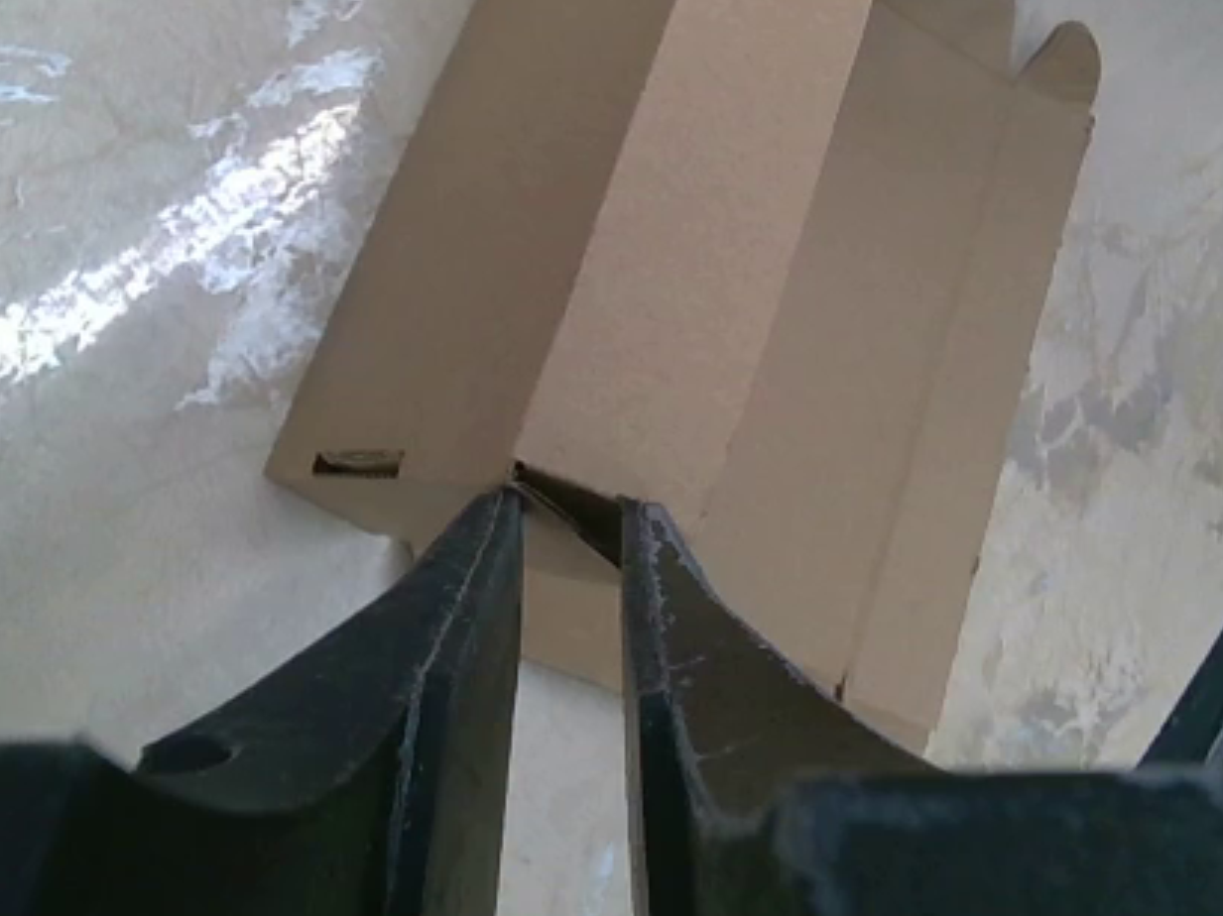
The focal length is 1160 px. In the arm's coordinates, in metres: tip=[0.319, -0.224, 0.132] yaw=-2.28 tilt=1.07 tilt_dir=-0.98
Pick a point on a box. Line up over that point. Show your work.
Box: at (590, 301)
Where the gripper would land: (567, 519)
Error right in the picture ≈ 0.001 m
Error up in the picture ≈ 0.028 m
Picture right, in the arm's axes = (cos(yaw), sin(yaw)) = (cos(-2.28), sin(-2.28)) = (-0.651, -0.759)
Picture up, in the arm's axes = (-sin(yaw), cos(yaw)) = (0.759, -0.651)
Move = error right * picture right + error up * picture up = 0.001 * (-0.651, -0.759) + 0.028 * (0.759, -0.651) = (0.021, -0.019) m
New position = tip + move = (0.319, -0.224) + (0.021, -0.019) = (0.340, -0.243) m
Distance to move = sqrt(0.021^2 + (-0.019)^2) = 0.028 m
Already lined up (within 0.02 m)? 0.028 >= 0.02, so no
